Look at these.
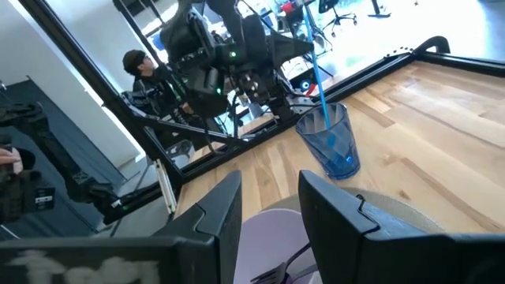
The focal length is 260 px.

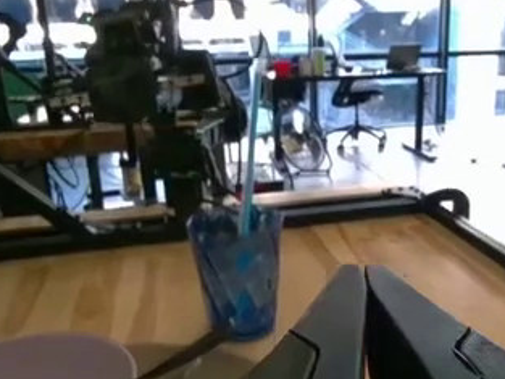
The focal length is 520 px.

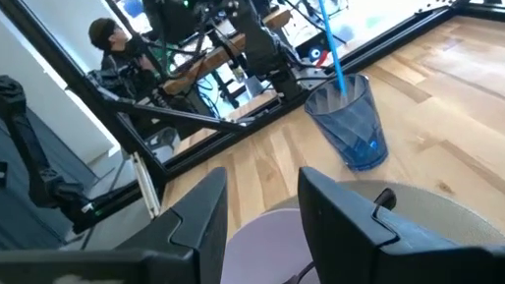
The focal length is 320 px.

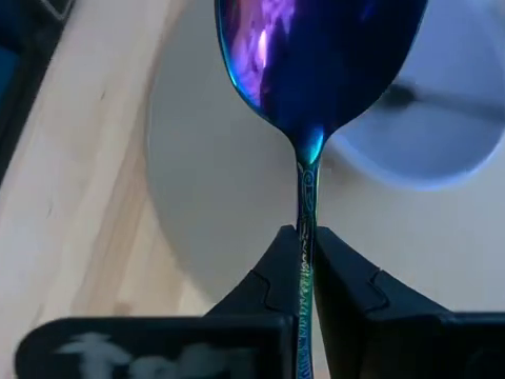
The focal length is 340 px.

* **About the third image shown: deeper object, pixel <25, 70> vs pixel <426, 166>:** pixel <25, 70>
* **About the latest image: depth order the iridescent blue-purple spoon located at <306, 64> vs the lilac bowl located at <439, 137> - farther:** lilac bowl
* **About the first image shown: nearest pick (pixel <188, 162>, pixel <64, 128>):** pixel <188, 162>
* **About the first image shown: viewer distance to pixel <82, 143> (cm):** 338.6
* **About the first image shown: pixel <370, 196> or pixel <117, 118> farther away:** pixel <117, 118>
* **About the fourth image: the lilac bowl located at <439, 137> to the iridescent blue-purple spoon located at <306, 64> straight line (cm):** 18.9
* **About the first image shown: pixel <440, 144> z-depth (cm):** 40.1
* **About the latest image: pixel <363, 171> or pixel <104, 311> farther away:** pixel <104, 311>
